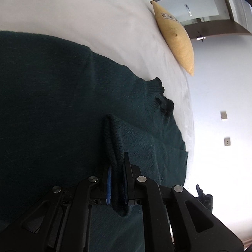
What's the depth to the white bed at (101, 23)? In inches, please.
7.8 inches

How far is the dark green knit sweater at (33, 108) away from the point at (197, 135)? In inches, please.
73.8 inches

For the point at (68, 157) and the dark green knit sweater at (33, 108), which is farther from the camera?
The point at (68, 157)

